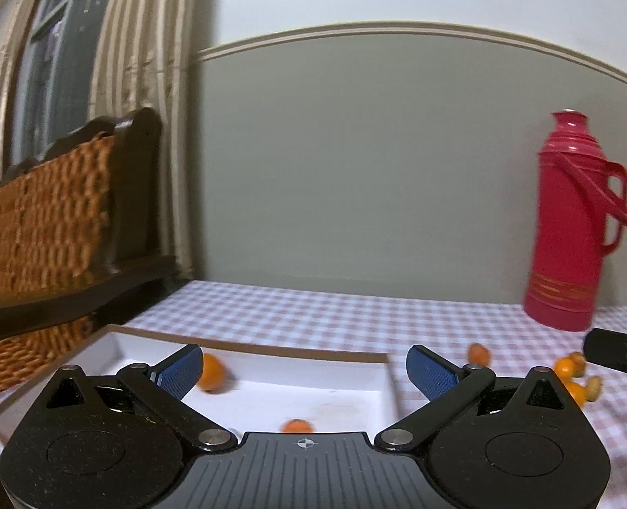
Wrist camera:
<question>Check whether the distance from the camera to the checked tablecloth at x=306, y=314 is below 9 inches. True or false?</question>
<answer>False.</answer>
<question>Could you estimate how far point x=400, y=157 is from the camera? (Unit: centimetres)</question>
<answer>54.8 centimetres.</answer>
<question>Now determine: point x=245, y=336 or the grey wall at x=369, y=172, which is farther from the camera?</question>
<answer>The grey wall at x=369, y=172.</answer>
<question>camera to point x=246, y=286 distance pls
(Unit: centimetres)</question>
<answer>62.8 centimetres.</answer>
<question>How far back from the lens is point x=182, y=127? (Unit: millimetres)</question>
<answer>610 millimetres.</answer>
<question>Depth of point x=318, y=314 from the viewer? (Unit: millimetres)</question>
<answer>494 millimetres.</answer>
